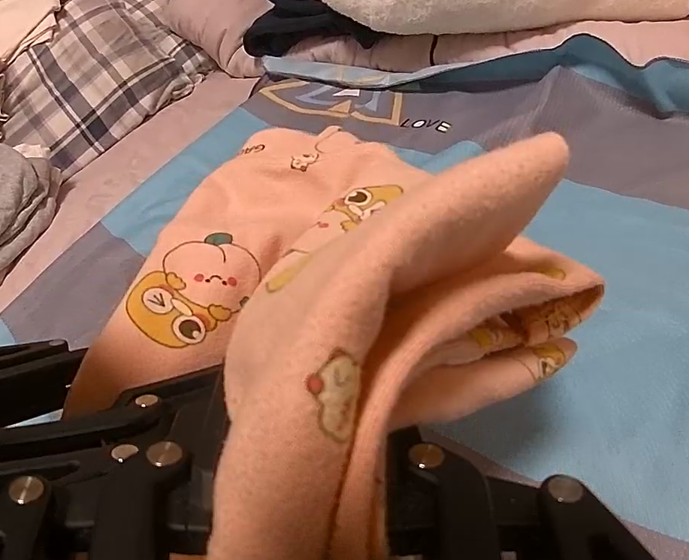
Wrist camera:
From the lens, the surface at (279, 319) is about 9.0 cm away.
Between the surface at (196, 43) and the surface at (136, 316), the one lying at greater depth is the surface at (196, 43).
Comparing how far the surface at (527, 400) and the surface at (433, 319) are from the camera, the nearer is the surface at (433, 319).
The estimated depth of the surface at (427, 326) from the camera is 9.2 cm.
